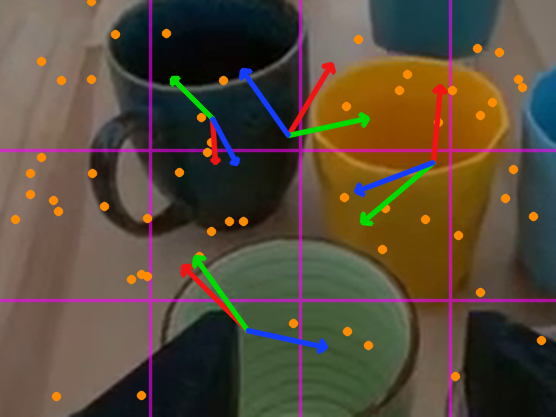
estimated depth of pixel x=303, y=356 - 32.6 cm.
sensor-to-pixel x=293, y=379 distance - 33.1 cm.
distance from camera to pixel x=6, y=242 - 47.2 cm.
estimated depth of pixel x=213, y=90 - 37.3 cm.
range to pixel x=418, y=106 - 40.8 cm.
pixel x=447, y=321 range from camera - 40.8 cm.
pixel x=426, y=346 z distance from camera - 39.9 cm.
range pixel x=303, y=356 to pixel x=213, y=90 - 12.6 cm.
